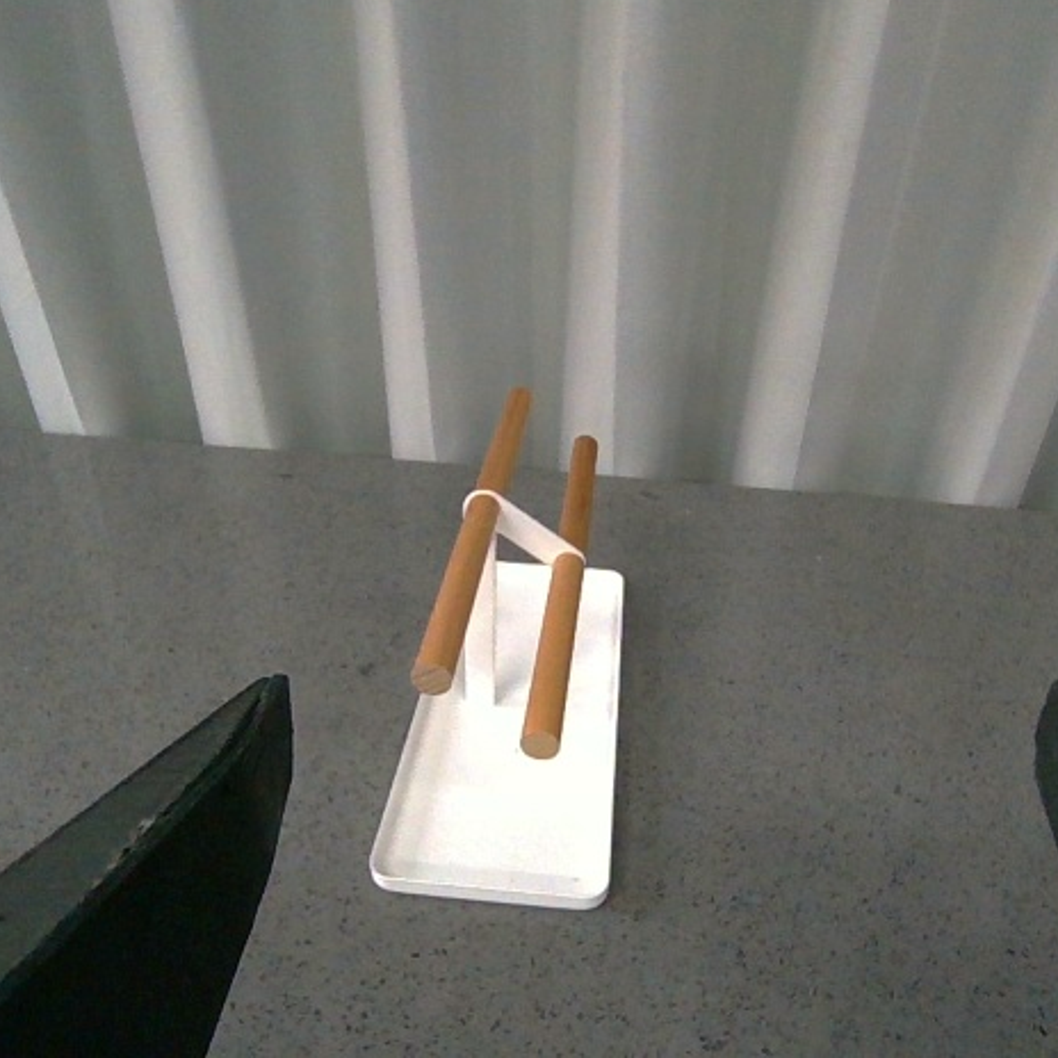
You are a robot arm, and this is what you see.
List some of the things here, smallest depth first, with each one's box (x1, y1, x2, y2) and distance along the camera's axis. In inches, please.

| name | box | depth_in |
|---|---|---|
| brown wooden rod | [410, 388, 531, 693] | 12.9 |
| brown wooden rod | [520, 436, 597, 759] | 13.5 |
| white stand | [369, 497, 622, 910] | 16.9 |

